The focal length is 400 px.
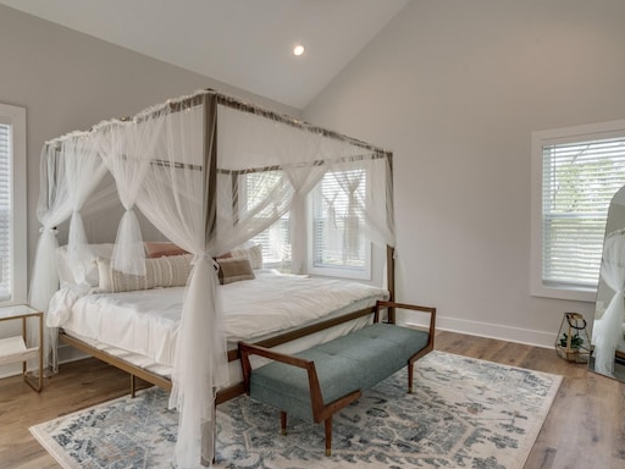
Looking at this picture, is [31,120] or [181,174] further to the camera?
[31,120]

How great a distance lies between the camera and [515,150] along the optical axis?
4352 millimetres

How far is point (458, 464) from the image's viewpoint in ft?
7.24

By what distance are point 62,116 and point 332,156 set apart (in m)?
2.56

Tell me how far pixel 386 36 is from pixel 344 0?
87cm

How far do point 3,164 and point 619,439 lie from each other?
16.3ft

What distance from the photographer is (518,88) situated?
4316 millimetres

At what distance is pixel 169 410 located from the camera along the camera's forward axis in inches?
111

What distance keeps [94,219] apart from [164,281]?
3.33ft

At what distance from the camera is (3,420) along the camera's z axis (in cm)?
275

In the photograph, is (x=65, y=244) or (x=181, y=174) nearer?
(x=181, y=174)

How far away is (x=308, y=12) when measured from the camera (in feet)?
15.2

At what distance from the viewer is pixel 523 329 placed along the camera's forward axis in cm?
436

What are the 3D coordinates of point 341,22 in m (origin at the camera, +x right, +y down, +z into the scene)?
(0.36, -2.62, 4.95)

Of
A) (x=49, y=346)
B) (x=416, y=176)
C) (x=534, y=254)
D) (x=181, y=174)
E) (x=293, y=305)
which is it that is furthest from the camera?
(x=416, y=176)

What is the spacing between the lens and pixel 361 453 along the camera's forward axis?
7.56 ft

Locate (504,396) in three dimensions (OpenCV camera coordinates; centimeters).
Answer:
(146, 123, 306)

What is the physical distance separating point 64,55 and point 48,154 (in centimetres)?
95

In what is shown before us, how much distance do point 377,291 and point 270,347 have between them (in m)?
1.44

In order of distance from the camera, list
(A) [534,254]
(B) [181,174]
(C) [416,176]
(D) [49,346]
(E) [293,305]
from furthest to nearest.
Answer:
(C) [416,176], (A) [534,254], (D) [49,346], (E) [293,305], (B) [181,174]

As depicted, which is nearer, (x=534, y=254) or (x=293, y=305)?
(x=293, y=305)

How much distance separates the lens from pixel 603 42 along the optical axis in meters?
3.80

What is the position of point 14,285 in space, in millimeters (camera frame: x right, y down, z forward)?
(-2585, 437, 3569)
